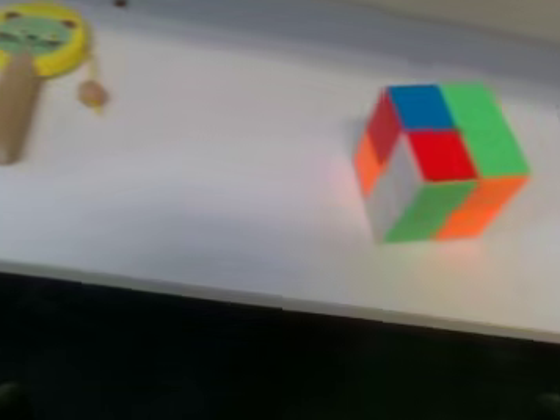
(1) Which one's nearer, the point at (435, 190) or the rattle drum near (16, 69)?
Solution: The point at (435, 190)
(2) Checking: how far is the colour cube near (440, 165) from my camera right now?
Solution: ~20.0 cm
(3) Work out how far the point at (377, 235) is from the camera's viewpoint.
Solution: ~23.8 cm
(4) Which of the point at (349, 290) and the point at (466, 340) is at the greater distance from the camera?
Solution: The point at (466, 340)
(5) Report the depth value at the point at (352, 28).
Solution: ~31.5 cm
